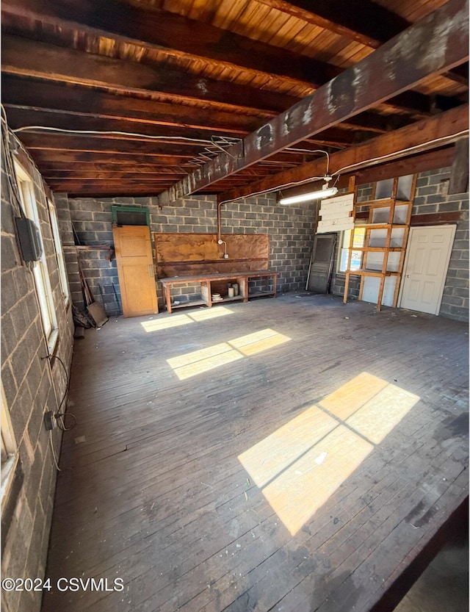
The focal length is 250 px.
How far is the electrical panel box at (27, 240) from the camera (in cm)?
163.5
